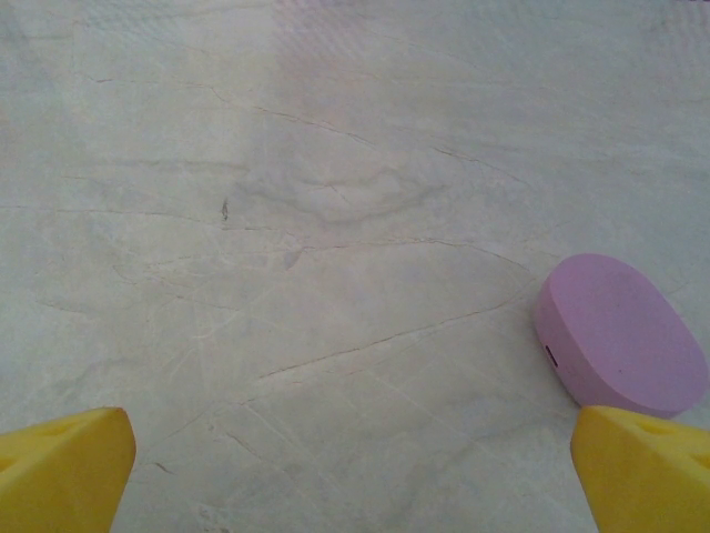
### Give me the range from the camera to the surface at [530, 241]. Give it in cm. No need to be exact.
20

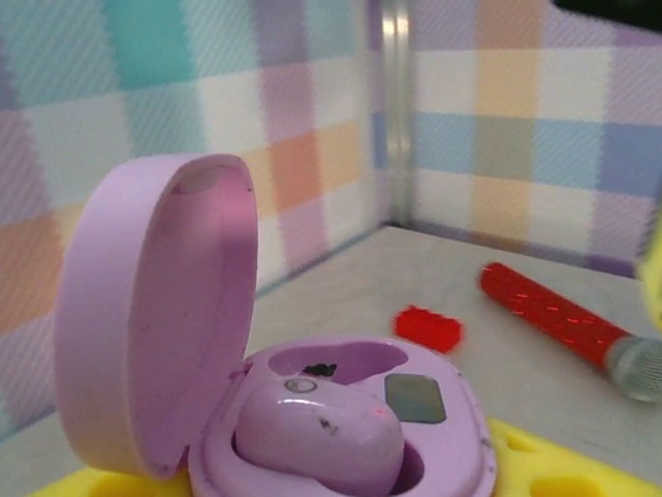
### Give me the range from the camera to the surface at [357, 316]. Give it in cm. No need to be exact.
59

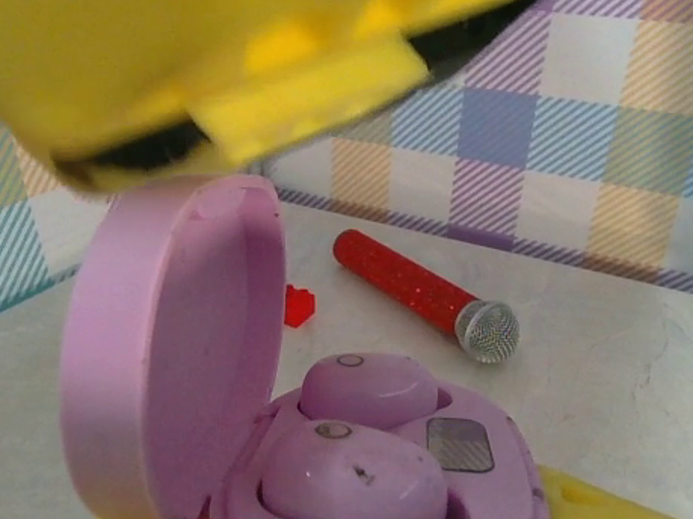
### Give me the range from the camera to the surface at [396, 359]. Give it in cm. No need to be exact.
9

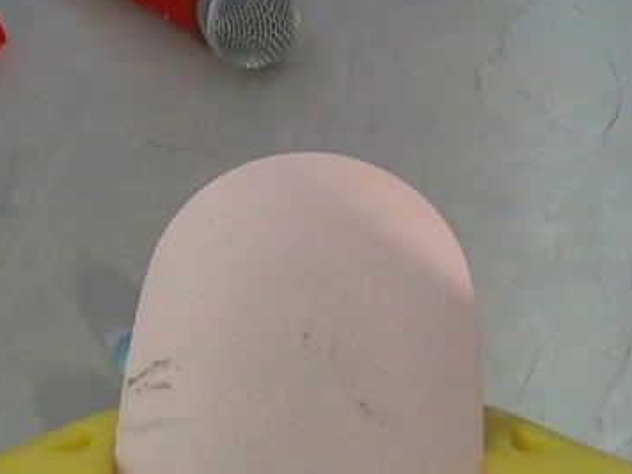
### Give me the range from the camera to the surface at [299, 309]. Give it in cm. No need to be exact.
8

